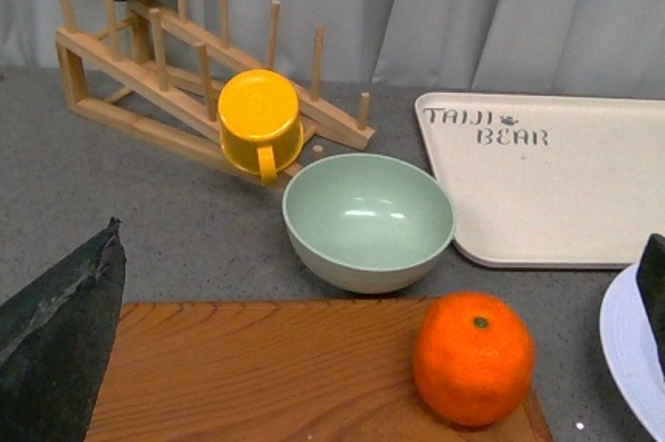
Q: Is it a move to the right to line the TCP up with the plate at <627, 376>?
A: Yes
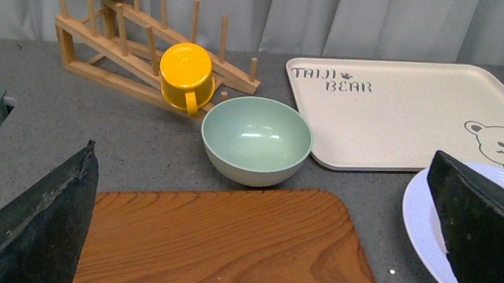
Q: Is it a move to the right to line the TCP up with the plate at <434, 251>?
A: Yes
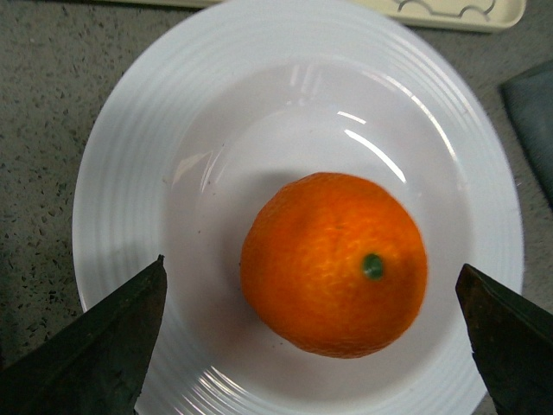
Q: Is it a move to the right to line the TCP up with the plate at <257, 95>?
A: No
